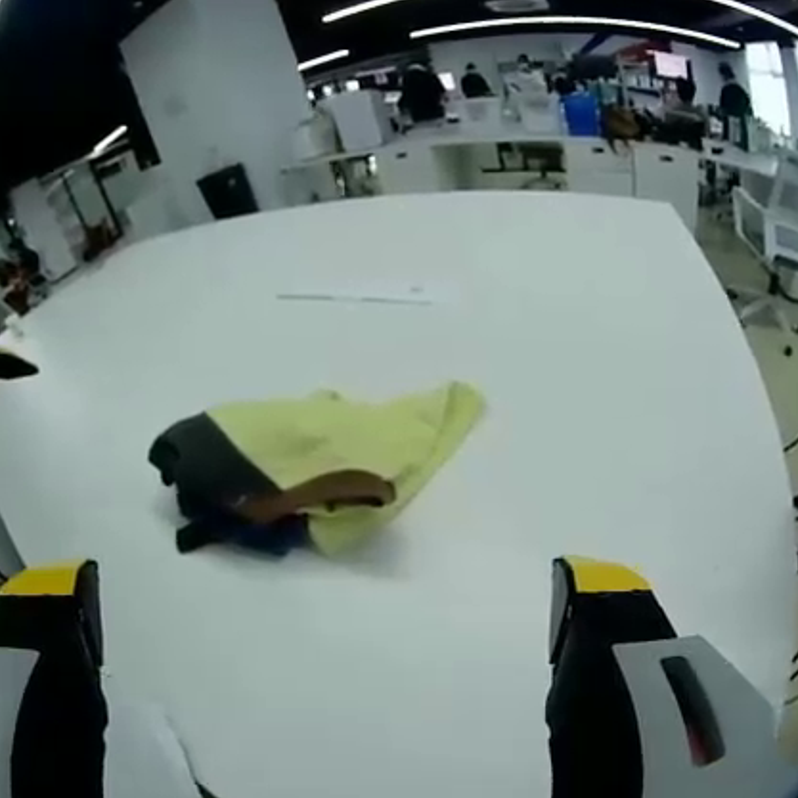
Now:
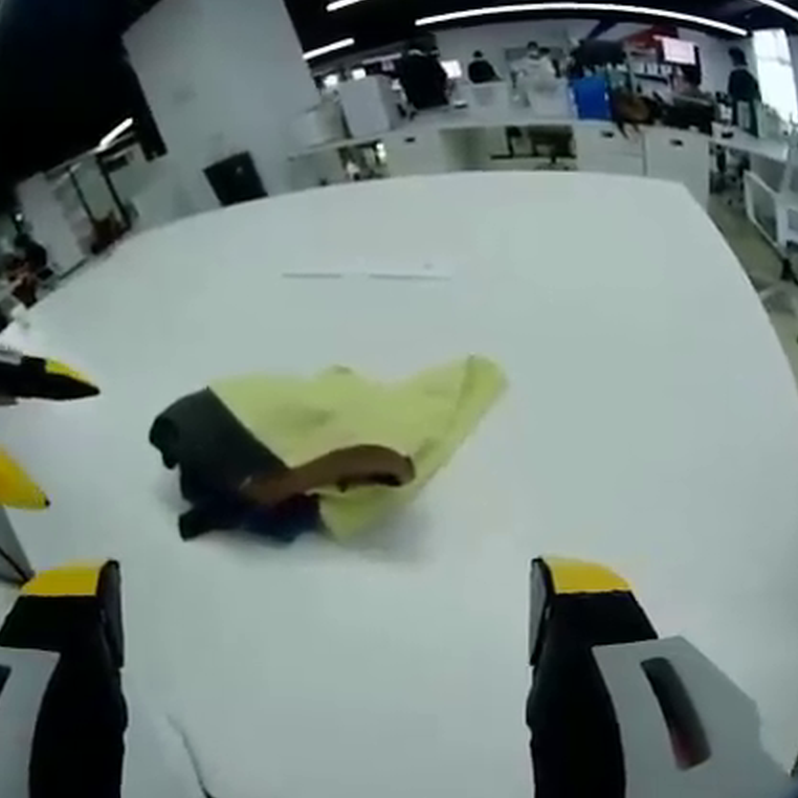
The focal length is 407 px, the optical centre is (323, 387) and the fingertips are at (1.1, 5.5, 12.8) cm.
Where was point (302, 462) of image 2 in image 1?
[294, 485]
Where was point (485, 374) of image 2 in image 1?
[466, 400]
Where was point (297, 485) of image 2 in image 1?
[288, 505]
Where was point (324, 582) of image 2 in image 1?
[313, 594]
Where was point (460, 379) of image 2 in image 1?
[442, 405]
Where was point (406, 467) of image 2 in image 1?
[388, 491]
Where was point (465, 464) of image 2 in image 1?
[447, 483]
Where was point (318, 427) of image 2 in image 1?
[309, 452]
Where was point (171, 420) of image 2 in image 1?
[170, 442]
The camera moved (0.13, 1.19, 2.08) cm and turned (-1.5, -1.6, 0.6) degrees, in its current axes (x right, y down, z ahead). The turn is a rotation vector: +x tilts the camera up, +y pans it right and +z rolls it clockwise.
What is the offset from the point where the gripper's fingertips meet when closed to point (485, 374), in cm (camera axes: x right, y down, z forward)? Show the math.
Same point in image 1: (466, 400)
Lens distortion: too large to triangulate
Depth by eye ≈ 33.2 cm
Right of the camera ≈ 14.0 cm
Down from the camera ≈ -1.1 cm
From the fingertips = (right, down, depth) - fingertips = (14.0, -1.1, 33.2) - (1.1, 5.5, 12.8) = (12.9, -6.6, 20.4) cm
Would closing now pinch that exact spot? no
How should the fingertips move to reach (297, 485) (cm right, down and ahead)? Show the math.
Same point in image 1: (288, 505)
Lens distortion: small
With the camera's turn undone = (288, 505) rotated by (1.5, 1.6, -0.6) degrees = (301, 494)
Disparity in y = 494 - 485 = 9 px, too small to triangulate
Depth by eye ≈ 26.0 cm
Right of the camera = (x - centre x) × depth / focal length = (297 - 323) × 26.0 / 407 = -1.7 cm
Down from the camera = (y - centre y) × depth / focal length = (485 - 387) × 26.0 / 407 = 6.3 cm
From the fingertips = (right, down, depth) - fingertips = (-1.7, 6.3, 26.0) - (1.1, 5.5, 12.8) = (-2.8, 0.8, 13.2) cm
Would closing now pinch that exact spot? no
